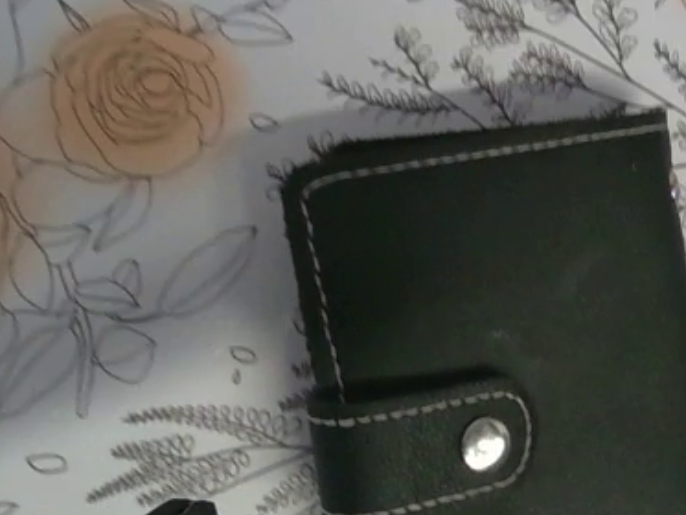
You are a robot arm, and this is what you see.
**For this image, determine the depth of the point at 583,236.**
14.3 cm

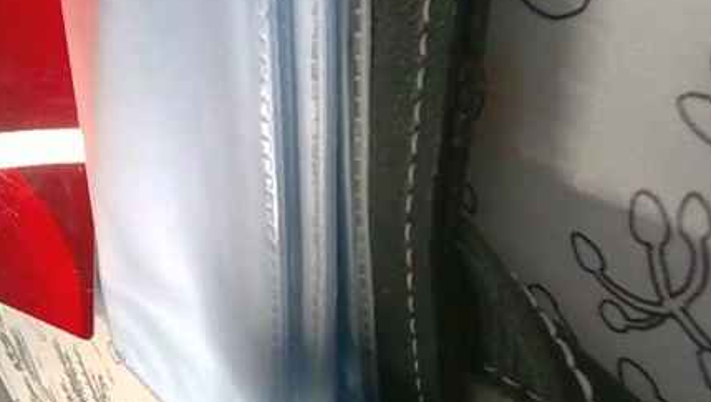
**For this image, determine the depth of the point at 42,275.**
13.4 cm

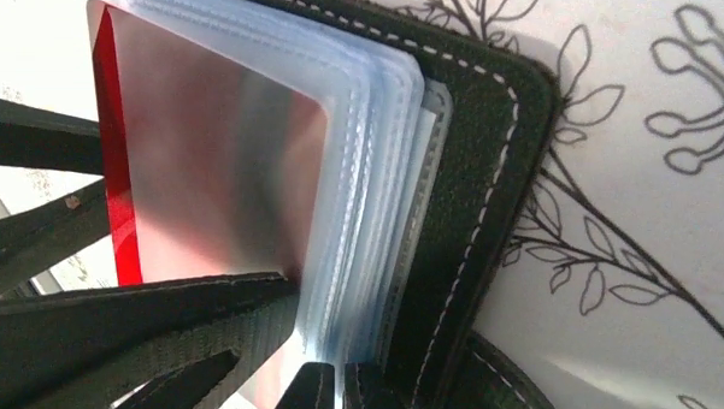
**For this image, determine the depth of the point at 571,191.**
6.3 cm

